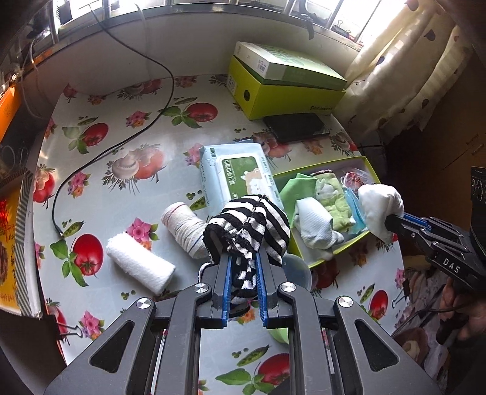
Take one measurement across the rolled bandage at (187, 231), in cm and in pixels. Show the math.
True size ≈ 4.4 cm
Edges: (176, 242), (201, 219)
Apparent size = √((201 − 176)² + (242 − 219)²) = 34 px
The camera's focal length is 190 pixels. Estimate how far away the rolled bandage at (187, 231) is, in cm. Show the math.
Distance = focal length × true size / apparent size = 190 × 4.4 / 34 = 24.6 cm
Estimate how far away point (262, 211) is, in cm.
12.2
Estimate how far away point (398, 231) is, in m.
0.140
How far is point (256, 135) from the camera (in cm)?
36.2
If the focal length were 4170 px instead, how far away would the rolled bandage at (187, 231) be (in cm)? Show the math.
Distance = focal length × true size / apparent size = 4170 × 4.4 / 34 = 539.6 cm
